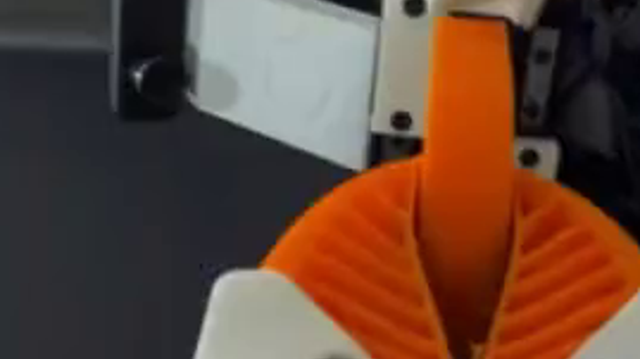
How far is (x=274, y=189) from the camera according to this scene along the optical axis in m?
3.274

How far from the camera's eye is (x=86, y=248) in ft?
10.257

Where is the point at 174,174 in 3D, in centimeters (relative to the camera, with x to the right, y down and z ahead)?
(-52.6, -2.0, 333.2)

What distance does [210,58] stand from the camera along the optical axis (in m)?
0.367

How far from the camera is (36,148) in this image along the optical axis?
11.320 feet

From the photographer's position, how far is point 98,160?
11.154ft

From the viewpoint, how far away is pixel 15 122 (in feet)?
11.657

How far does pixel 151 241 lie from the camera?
3.131m

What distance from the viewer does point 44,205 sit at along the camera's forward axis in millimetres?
3259

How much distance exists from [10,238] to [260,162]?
0.892 metres

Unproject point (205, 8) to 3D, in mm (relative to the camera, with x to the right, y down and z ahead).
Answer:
(-46, -70, 363)

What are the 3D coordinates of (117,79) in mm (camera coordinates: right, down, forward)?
(-83, -42, 378)

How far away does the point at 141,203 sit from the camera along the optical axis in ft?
10.659
